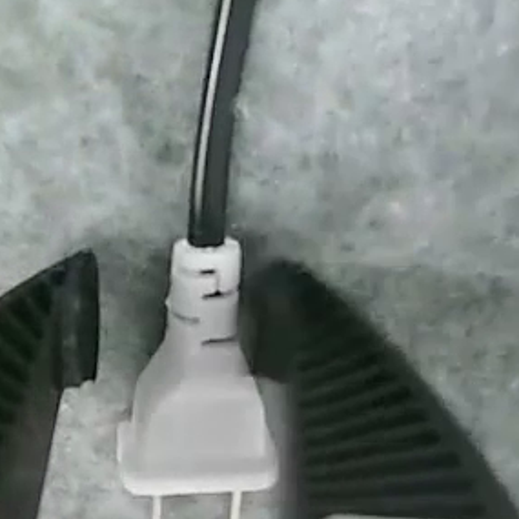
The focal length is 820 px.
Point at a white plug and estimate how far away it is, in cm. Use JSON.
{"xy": [193, 437], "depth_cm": 11.8}
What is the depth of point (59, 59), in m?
0.114
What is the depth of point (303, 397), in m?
0.096
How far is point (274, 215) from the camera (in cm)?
12.5
